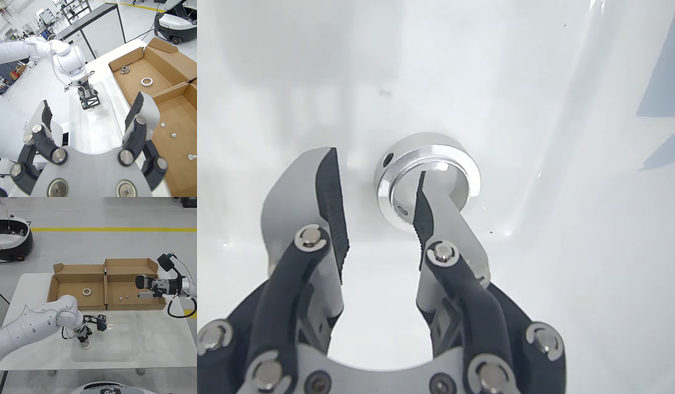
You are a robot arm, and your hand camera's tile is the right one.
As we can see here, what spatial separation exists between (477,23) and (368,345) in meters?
0.219

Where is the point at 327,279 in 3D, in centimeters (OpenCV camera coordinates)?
(-3.1, 2.4, 8.2)

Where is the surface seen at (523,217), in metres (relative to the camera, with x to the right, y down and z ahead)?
(0.051, 0.012, 0.187)

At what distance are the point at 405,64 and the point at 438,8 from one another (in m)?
0.024

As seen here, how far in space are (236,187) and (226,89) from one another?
4.6 centimetres

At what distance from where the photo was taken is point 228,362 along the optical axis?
0.060 m

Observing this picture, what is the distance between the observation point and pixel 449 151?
0.430 ft

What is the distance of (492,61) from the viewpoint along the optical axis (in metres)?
0.128

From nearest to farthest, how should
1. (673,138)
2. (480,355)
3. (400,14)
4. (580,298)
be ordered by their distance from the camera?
1. (480,355)
2. (400,14)
3. (673,138)
4. (580,298)

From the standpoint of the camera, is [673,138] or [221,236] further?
[673,138]

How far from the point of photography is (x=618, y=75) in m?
0.150

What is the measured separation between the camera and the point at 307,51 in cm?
10.2

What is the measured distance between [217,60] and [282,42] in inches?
1.02

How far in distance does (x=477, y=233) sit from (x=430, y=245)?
0.092 m

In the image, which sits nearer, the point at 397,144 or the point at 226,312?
the point at 397,144

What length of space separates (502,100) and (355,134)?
0.226ft

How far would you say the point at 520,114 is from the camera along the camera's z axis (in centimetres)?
14.6

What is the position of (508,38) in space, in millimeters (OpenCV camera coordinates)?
(30, -66, 124)

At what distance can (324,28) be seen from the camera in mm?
100

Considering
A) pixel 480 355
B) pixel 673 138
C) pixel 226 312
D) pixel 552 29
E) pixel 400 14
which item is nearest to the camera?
pixel 480 355

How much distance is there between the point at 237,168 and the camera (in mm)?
118

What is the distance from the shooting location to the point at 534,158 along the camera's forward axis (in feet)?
0.537

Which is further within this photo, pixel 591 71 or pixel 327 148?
pixel 591 71
